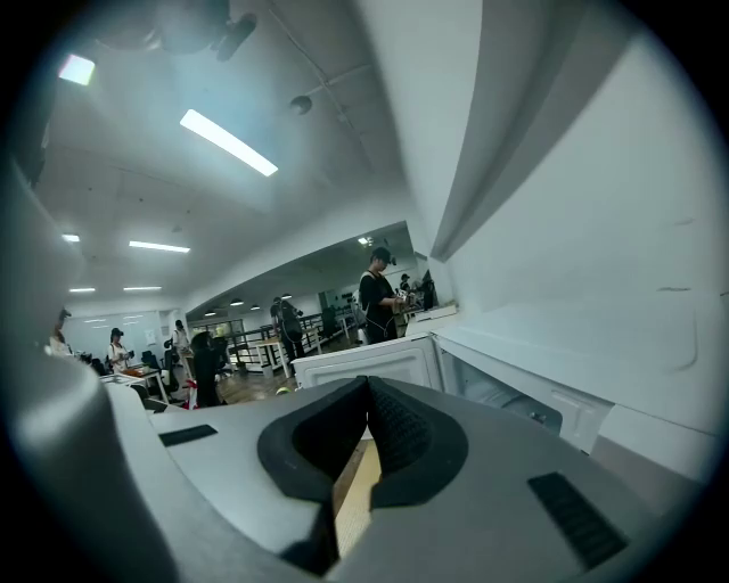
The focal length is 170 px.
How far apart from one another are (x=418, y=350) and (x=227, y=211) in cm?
420.6

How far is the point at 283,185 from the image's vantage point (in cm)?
257.6

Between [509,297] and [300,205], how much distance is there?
11.846 feet

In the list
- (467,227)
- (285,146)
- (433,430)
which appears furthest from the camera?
(285,146)

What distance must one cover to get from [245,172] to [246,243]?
186.3cm

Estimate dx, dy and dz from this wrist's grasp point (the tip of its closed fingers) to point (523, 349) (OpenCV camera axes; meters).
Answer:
(0.197, 0.015, 0.057)

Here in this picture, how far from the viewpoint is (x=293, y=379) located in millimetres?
2827

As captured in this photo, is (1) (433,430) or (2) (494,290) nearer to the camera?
(1) (433,430)

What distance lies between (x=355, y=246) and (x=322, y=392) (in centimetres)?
450.9

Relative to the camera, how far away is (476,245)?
102.4cm

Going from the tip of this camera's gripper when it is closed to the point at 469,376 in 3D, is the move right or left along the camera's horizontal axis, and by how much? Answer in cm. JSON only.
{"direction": "right", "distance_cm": 25.0}

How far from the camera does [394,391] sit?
0.286 ft

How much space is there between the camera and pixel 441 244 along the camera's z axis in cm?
177.1

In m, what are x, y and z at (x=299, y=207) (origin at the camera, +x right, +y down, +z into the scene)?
(-1.389, -1.712, 3.097)

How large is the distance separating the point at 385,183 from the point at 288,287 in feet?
11.886

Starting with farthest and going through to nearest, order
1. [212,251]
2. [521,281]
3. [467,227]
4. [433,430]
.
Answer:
[212,251], [467,227], [521,281], [433,430]

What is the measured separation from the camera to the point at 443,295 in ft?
7.629

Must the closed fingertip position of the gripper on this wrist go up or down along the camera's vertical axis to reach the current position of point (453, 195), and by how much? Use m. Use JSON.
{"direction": "up", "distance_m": 0.565}

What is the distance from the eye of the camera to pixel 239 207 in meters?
2.779

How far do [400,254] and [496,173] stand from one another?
4.049 m

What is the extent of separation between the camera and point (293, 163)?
2.162m

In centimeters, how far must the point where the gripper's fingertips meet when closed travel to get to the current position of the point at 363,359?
29.5

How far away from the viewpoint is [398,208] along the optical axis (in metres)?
2.582

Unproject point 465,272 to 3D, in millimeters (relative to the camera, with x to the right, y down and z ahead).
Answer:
(879, -188, 1440)

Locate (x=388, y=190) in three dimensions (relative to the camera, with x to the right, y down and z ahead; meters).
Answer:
(0.341, -1.712, 2.610)

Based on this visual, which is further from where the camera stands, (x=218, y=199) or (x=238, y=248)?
(x=238, y=248)

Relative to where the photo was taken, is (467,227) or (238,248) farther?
(238,248)
